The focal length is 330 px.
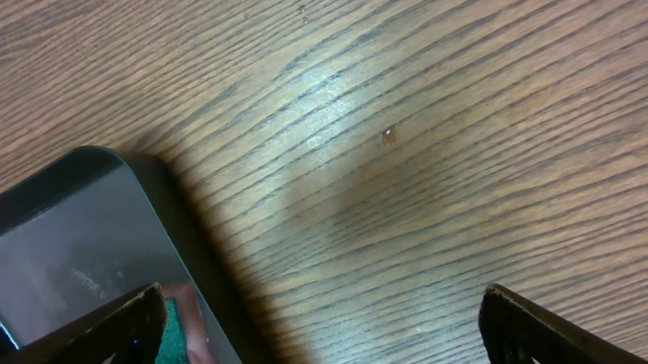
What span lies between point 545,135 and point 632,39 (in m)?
0.062

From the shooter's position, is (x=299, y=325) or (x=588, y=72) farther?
(x=299, y=325)

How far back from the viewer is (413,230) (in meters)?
0.198

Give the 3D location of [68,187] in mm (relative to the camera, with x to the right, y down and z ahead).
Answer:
(-162, 4, 209)

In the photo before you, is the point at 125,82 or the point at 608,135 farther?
the point at 125,82

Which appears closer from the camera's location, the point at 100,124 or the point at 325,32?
the point at 325,32

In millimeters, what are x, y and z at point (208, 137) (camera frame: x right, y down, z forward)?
(-70, -27, 202)

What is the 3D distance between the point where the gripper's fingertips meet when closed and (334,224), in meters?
0.108

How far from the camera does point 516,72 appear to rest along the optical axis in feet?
0.585

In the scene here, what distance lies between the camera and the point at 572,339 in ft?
0.206

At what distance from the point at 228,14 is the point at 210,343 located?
21.1 centimetres

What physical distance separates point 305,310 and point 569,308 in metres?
0.161

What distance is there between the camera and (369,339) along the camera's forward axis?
0.695 feet

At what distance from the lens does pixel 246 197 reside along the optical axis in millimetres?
206

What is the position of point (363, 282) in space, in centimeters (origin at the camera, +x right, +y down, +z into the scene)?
(2.7, 6.4, 20.6)

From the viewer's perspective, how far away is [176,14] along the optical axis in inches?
7.59

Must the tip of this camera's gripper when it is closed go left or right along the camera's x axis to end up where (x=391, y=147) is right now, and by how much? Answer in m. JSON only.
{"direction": "right", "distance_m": 0.041}

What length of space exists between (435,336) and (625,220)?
12.7 centimetres

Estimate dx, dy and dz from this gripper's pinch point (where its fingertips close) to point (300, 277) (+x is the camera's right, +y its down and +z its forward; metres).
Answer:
(-0.013, 0.027, 0.116)

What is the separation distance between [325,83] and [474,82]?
3.27 inches

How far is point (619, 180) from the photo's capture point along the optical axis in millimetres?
181

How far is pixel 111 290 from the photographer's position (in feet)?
0.733

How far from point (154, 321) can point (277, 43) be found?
6.13 inches

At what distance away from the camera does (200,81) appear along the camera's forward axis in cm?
19.8

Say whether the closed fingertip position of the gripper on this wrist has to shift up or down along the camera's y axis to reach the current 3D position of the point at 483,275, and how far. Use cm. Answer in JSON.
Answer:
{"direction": "down", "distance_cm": 2.3}
